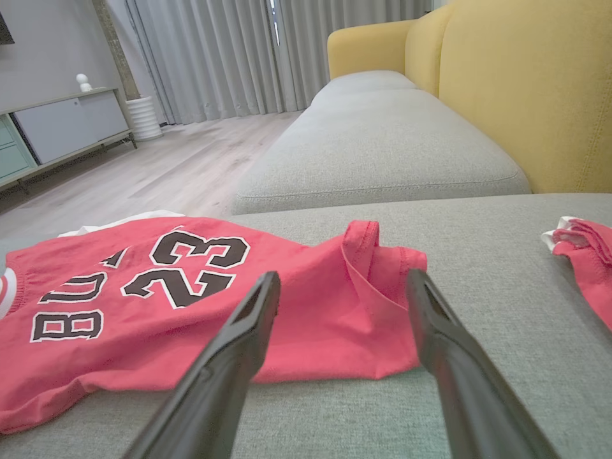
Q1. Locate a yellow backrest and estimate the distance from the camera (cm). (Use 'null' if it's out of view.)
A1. [599, 95], 39.5 centimeters

